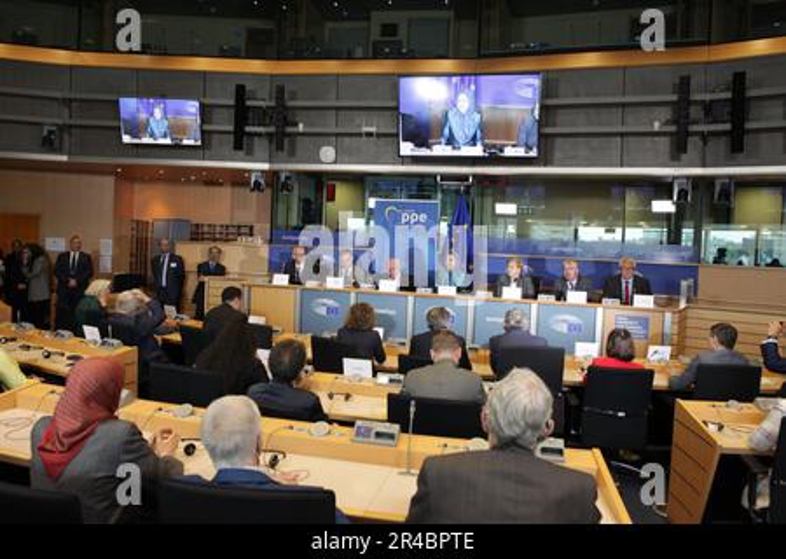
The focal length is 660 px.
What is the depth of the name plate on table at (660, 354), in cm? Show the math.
Edge pixels: (646, 354), (671, 354)
Actual size across the view ≈ 23.3 cm
Apparent size = 671 − 646 = 25 px
Depth = focal length × actual size ÷ apparent size = 660 × 23.3 ÷ 25 = 615.1 cm
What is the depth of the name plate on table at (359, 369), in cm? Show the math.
Edge pixels: (342, 368), (373, 368)
Actual size across the view ≈ 23.8 cm
Apparent size = 373 − 342 = 31 px
Depth = focal length × actual size ÷ apparent size = 660 × 23.8 ÷ 31 = 506.7 cm
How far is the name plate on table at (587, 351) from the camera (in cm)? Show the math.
Edge pixels: (573, 350), (599, 350)
Actual size across the view ≈ 25.4 cm
Apparent size = 599 − 573 = 26 px
Depth = focal length × actual size ÷ apparent size = 660 × 25.4 ÷ 26 = 644.8 cm
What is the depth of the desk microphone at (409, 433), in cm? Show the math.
Edge pixels: (415, 400), (404, 475)
Actual size across the view ≈ 35.8 cm
Apparent size = √((415 − 404)² + (475 − 400)²) = 76 px
Depth = focal length × actual size ÷ apparent size = 660 × 35.8 ÷ 76 = 310.9 cm
